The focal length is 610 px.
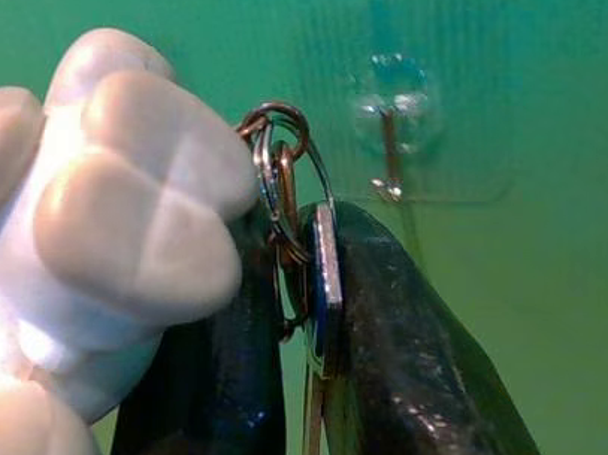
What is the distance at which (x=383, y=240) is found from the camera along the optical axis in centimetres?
8.2

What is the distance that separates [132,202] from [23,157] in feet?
0.040

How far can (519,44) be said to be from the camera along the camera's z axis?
0.437 feet

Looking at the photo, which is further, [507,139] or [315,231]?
[507,139]

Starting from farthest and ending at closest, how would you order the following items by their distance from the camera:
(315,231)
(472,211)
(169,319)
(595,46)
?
1. (472,211)
2. (595,46)
3. (315,231)
4. (169,319)

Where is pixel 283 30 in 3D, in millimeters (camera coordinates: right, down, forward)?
(-5, -51, 154)

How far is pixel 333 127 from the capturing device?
0.531 ft

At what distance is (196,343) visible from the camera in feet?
0.218

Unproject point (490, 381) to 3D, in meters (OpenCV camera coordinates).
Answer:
(0.019, 0.016, 0.067)

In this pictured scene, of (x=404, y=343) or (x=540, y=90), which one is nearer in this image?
(x=404, y=343)

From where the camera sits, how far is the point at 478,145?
148 millimetres

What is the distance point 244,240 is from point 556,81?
0.089 m

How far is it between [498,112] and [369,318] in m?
0.089

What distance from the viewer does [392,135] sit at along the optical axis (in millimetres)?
156

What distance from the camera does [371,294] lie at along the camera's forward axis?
73mm

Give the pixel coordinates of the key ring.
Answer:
[281, 140]

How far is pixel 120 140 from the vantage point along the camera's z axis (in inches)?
2.41

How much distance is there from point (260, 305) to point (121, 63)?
32 mm

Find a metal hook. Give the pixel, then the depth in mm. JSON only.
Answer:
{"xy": [392, 135], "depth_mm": 156}

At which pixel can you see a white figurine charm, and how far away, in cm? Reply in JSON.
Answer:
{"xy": [57, 266], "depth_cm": 5.7}
